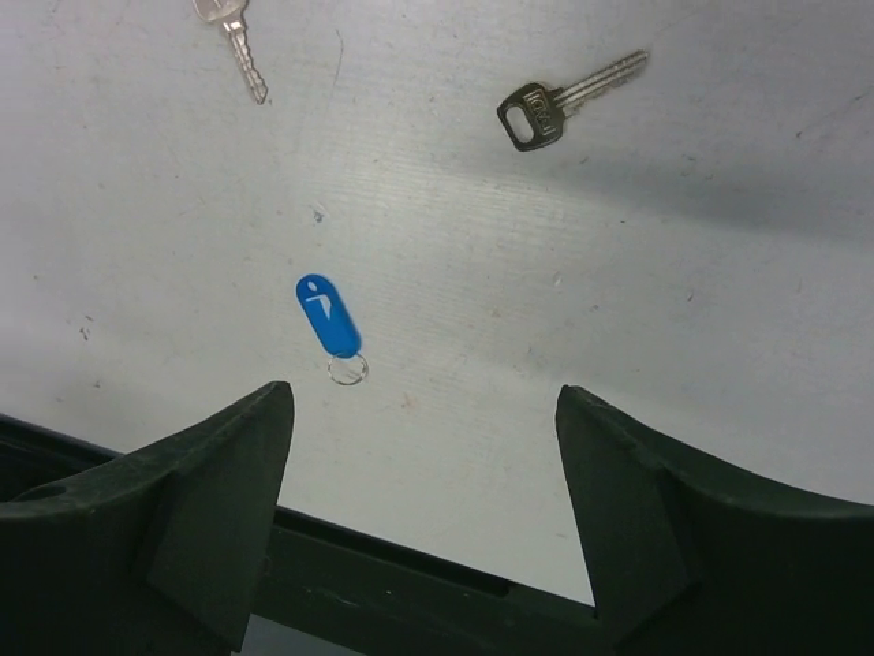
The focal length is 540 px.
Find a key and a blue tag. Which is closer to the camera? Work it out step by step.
Key: pixel (544, 108), depth: about 19.8 cm
Blue tag: pixel (322, 306), depth: about 27.2 cm
Depths: 19.8 < 27.2
Answer: key
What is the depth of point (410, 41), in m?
0.199
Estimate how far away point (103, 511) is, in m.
0.063
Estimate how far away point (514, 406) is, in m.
0.273
